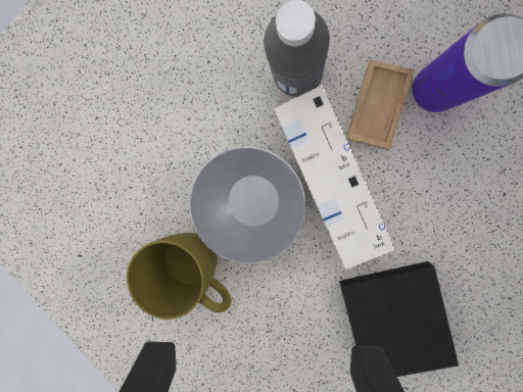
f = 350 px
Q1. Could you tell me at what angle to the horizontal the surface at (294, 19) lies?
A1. 0 deg

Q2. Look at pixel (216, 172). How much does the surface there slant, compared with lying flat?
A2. 61 deg

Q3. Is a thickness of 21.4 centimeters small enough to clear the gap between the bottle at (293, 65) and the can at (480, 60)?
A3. No

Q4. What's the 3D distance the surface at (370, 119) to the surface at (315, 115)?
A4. 8.3 centimeters

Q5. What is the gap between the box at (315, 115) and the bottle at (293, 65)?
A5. 0.8 centimeters

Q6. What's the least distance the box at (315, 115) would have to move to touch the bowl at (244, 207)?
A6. 0.5 centimeters

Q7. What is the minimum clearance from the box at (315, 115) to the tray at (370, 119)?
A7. 0.8 centimeters

